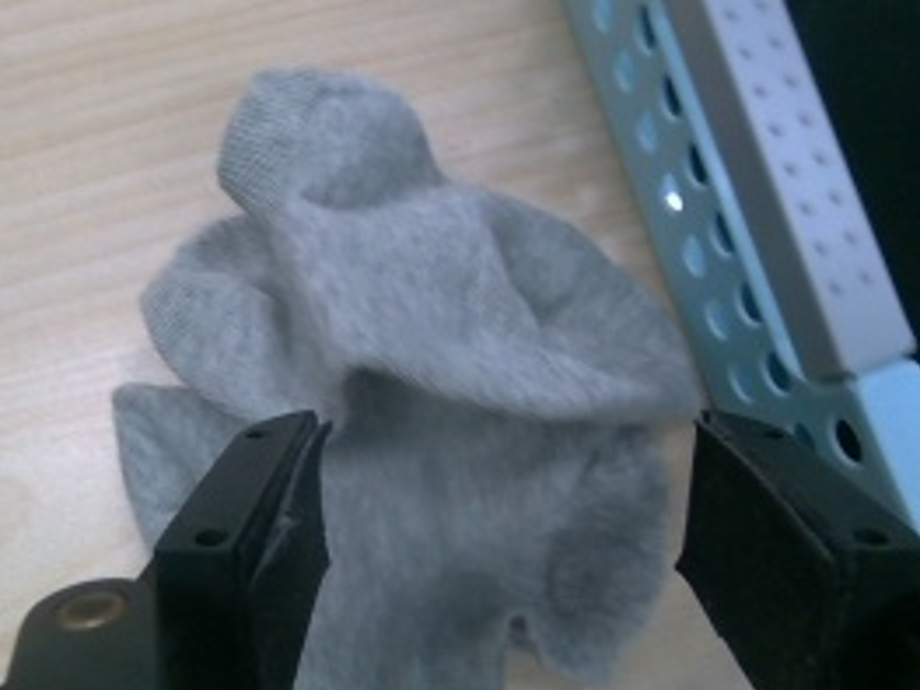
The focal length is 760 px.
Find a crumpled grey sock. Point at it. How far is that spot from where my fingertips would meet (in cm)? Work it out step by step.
Where the fingertips would meet: pixel (498, 471), depth: about 11.4 cm
Crumpled grey sock: pixel (428, 436), depth: about 17.7 cm
Ahead = object depth - fingertip depth = 17.7 - 11.4 = 6.3 cm
Right of the fingertips: about -1.1 cm
Down from the fingertips: about -0.4 cm
Distance = sqrt(ahead^2 + right^2 + down^2) = sqrt(6.3^2 + (-1.1)^2 + (-0.4)^2) = 6.4 cm
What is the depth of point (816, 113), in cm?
10.7
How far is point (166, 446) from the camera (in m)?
0.17
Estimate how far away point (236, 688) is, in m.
0.07
